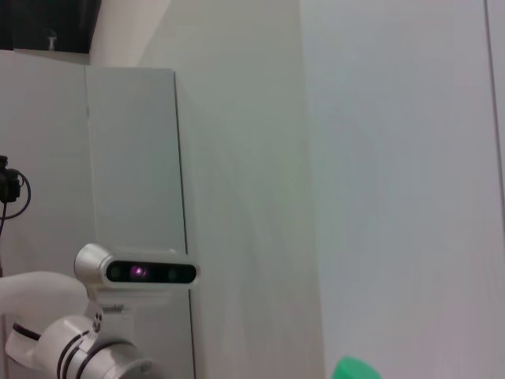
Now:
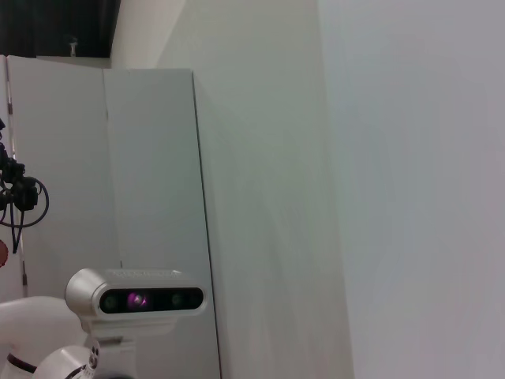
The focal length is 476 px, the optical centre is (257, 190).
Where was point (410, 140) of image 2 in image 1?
[380, 148]
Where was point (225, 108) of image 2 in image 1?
[206, 110]
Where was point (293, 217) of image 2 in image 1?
[270, 217]
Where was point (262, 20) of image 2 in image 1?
[245, 27]
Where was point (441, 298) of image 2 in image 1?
[404, 293]
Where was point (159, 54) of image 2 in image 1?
[141, 53]
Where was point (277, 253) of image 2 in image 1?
[253, 251]
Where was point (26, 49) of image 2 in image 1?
[4, 42]
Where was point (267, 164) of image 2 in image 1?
[246, 166]
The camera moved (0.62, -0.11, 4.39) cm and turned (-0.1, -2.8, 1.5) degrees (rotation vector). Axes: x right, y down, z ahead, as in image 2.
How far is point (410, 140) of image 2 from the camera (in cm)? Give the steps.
Match in image 1: (380, 148)
Lens distortion: small
Corrected for the turn = (380, 148) rotated by (0.1, 2.8, -1.5) degrees = (404, 143)
Disparity in x = 404 − 410 = -6 px, too small to triangulate
Depth ≈ 61.5 cm
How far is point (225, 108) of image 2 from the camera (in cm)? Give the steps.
Match in image 1: (206, 110)
Lens distortion: small
Corrected for the turn = (206, 110) rotated by (0.1, 2.8, -1.5) degrees = (227, 111)
Disparity in y = 111 − 108 = 3 px, too small to triangulate
Depth ≈ 163.7 cm
